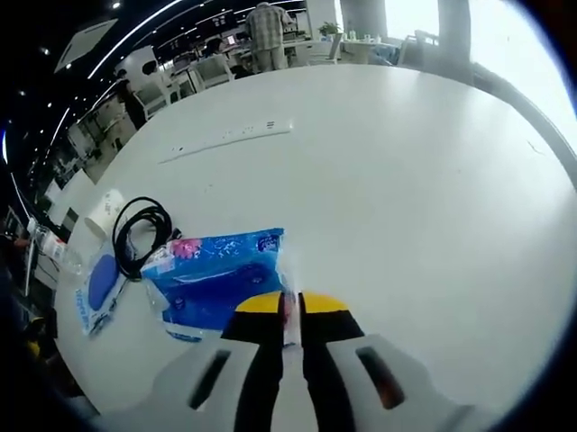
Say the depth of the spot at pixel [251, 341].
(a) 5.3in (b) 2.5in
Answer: b
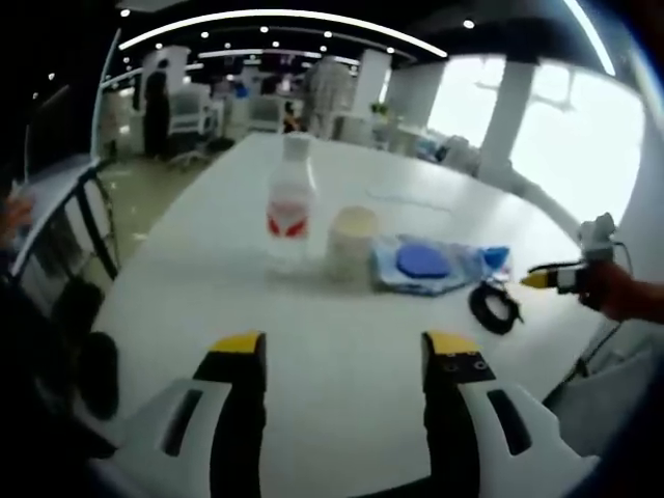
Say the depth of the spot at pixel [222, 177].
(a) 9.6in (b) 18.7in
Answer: b
